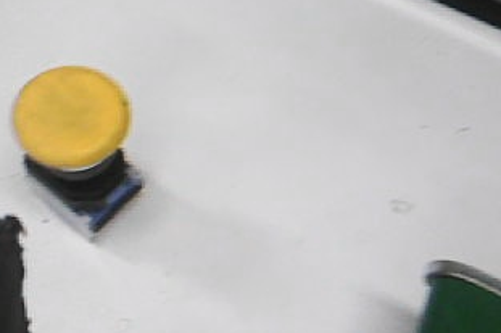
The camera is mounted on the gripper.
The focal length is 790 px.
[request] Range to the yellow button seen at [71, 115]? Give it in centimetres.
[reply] About 26.1 centimetres.
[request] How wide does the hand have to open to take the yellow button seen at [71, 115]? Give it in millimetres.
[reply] About 37 millimetres.
